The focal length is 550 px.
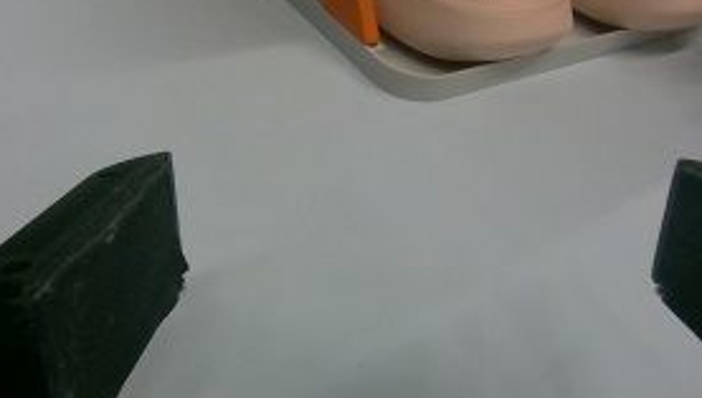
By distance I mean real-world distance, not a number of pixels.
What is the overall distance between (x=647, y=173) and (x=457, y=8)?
9.9 centimetres

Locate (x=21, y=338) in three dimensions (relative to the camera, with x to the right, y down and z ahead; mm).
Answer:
(-37, 15, 63)

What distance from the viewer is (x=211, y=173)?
0.598 ft

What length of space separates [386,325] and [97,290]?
91 mm

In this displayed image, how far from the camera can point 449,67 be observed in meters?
0.241

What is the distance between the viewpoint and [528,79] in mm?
249

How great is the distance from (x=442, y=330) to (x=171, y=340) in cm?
7.0

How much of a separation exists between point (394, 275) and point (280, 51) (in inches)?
4.88

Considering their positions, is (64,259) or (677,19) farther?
(677,19)

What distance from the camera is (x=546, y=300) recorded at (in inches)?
6.36

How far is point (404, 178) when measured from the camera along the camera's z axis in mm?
192

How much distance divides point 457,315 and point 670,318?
0.065 metres

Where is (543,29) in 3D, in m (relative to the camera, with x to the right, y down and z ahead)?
(0.082, -0.073, 0.229)

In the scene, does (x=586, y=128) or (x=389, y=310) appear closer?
(x=389, y=310)

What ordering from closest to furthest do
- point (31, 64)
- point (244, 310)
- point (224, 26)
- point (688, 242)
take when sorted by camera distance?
point (688, 242), point (244, 310), point (31, 64), point (224, 26)

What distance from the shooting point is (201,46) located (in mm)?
235

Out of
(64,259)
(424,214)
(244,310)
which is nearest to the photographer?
(64,259)

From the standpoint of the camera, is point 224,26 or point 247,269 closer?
point 247,269

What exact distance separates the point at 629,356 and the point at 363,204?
0.089m

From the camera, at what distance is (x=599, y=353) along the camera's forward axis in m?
0.151

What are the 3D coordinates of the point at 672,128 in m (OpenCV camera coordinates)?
(0.142, -0.031, 0.235)

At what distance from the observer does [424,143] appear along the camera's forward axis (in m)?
0.207

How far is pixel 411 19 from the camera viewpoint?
0.228 meters
